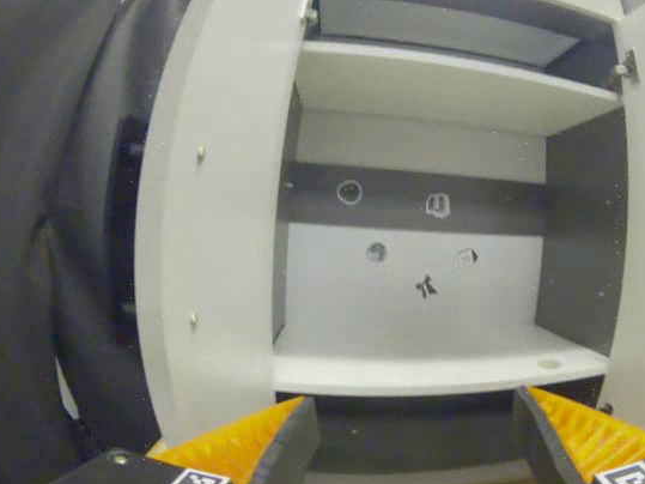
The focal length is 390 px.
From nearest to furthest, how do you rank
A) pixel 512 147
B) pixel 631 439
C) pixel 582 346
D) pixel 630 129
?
1. pixel 631 439
2. pixel 630 129
3. pixel 582 346
4. pixel 512 147

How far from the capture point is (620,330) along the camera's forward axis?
437mm

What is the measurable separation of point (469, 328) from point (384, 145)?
1.456 feet

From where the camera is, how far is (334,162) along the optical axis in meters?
0.697

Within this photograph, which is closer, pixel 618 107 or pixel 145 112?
pixel 618 107

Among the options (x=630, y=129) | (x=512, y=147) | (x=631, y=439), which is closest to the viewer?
(x=631, y=439)

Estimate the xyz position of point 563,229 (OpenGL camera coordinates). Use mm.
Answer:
(448, 19, -617)

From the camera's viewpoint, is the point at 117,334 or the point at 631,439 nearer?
the point at 631,439

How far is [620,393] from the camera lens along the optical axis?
1.354 ft

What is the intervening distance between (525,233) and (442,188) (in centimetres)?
20.4

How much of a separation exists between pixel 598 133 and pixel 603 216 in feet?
0.542

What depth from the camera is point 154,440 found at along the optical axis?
908 mm

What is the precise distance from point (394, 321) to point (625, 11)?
0.795 m

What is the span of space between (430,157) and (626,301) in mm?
459

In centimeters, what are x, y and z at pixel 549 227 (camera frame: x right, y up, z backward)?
(45.1, 2.7, -66.8)

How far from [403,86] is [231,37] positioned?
1.312 ft

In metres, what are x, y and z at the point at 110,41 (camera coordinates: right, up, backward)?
(-0.707, 0.659, -0.905)

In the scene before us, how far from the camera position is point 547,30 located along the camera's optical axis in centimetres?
50.0

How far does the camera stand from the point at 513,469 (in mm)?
434

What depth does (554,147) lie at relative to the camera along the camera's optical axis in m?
0.642

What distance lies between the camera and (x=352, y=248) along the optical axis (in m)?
0.705

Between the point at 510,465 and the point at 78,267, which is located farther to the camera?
the point at 78,267

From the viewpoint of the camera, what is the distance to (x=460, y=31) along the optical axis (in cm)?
58.7
